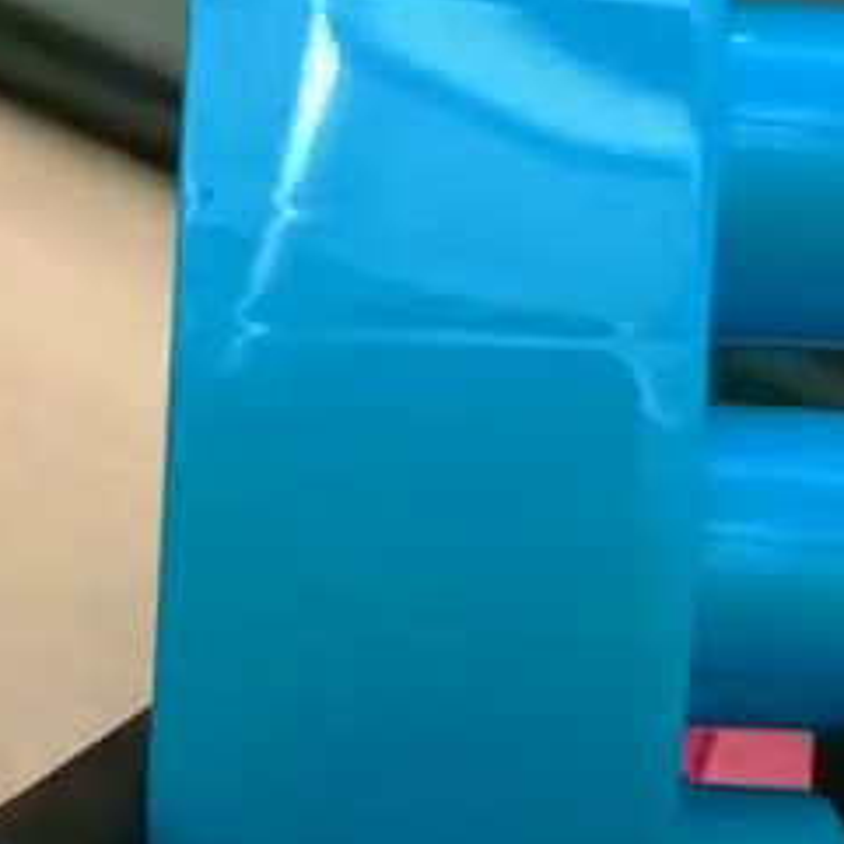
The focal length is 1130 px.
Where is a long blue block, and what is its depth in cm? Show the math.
Pixel: (446, 534)
Endpoints: (165, 518), (693, 545)
Span in pixels = √((693 - 165)² + (545 - 518)²) = 529 px
True span ≈ 3.5 cm
Distance = focal length · true span / span in pixels = 1130 · 3.5 / 529 = 7.5 cm
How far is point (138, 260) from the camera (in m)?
0.278
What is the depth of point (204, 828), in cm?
7.5
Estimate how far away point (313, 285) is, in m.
0.074
